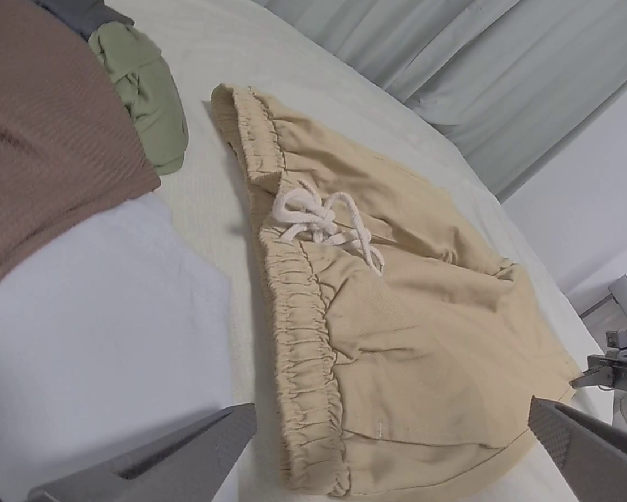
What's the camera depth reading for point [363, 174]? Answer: 238 mm
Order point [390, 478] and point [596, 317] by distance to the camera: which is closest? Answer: point [390, 478]
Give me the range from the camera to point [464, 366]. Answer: 215 mm
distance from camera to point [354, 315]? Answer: 166 mm
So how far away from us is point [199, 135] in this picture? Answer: 229 mm
